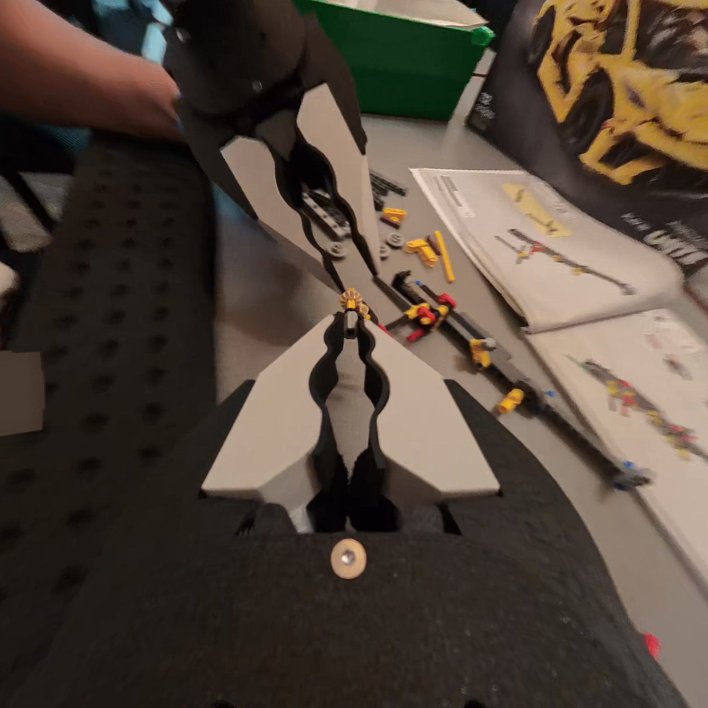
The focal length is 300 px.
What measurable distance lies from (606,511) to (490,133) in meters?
0.517

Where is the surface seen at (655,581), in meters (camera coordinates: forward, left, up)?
(0.173, -0.175, -0.132)

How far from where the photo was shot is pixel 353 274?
0.853ft

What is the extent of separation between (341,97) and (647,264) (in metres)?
0.339

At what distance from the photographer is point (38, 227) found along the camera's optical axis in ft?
3.521

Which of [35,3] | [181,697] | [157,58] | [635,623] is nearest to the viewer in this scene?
[181,697]

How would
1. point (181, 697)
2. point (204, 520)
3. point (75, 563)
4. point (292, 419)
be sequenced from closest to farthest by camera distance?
point (181, 697), point (204, 520), point (292, 419), point (75, 563)

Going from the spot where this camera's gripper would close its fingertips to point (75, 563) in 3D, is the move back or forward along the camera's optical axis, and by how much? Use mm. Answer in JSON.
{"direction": "back", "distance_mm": 37}

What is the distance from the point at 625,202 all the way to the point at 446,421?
1.529ft

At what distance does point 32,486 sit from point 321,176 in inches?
9.46

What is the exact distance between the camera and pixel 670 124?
314mm

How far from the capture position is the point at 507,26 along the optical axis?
0.393 m

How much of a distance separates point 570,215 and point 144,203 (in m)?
0.467

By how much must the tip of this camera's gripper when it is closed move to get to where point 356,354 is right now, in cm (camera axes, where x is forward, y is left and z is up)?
(6.5, -0.3, -1.6)

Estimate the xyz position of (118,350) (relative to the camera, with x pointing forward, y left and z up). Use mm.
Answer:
(164, 130, 2)

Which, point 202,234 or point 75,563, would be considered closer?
point 75,563

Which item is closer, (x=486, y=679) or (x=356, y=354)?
(x=486, y=679)

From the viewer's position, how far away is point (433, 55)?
39.3cm

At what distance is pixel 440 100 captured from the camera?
0.447 m

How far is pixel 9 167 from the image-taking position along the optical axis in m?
0.292

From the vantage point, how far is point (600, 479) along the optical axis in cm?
20.0

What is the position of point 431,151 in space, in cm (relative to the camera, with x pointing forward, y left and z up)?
(41.3, -10.7, 28.1)

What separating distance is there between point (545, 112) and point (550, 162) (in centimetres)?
6.1

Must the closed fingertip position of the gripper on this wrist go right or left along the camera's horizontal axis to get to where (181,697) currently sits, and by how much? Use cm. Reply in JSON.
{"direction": "left", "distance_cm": 2.1}

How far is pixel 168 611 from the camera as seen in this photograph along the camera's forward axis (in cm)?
4.4

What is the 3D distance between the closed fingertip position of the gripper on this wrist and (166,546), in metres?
0.115
